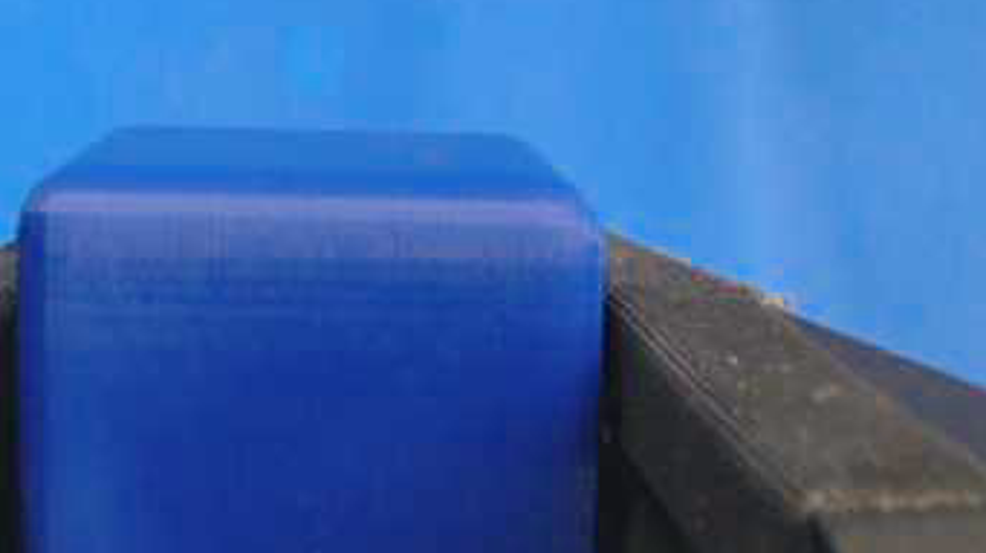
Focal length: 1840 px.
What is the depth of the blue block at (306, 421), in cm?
13.1
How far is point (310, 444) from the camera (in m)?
0.131
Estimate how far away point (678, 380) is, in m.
0.121
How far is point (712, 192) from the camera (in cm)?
34.3
